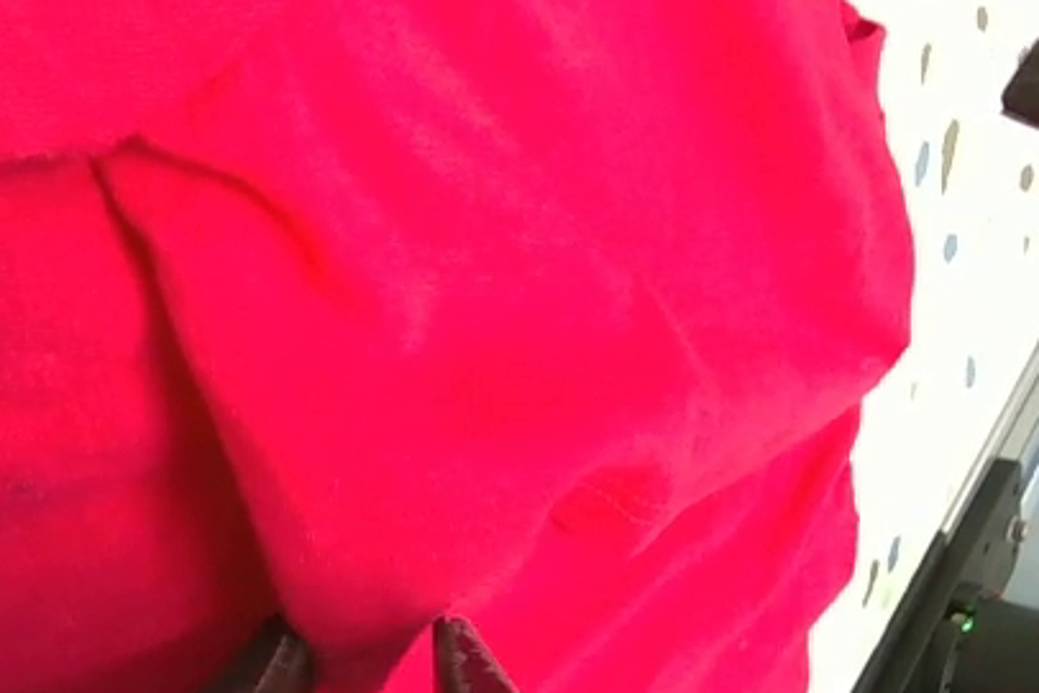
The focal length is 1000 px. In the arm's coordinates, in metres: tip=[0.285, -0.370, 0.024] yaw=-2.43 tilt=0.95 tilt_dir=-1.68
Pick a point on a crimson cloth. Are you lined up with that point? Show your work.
Crimson cloth: pixel (139, 249)
Going straight down, the gripper lands at: (371, 633)
Gap right in the image ≈ -0.032 m
Gap up in the image ≈ 0.056 m
Image right, in the arm's axes = (cos(yaw), sin(yaw)) = (cos(-2.43), sin(-2.43)) = (-0.757, -0.653)
Image up, in the arm's axes = (-sin(yaw), cos(yaw)) = (0.653, -0.757)
Move = gap right × image right + gap up × image up = -0.032 × (-0.757, -0.653) + 0.056 × (0.653, -0.757) = (0.061, -0.021) m
New position = tip + move = (0.285, -0.370) + (0.061, -0.021) = (0.346, -0.391) m
Length of the move = √(0.061² + (-0.021)²) = 0.065 m
Lined up (within 0.02 m)? 0.065 ≥ 0.02, so no
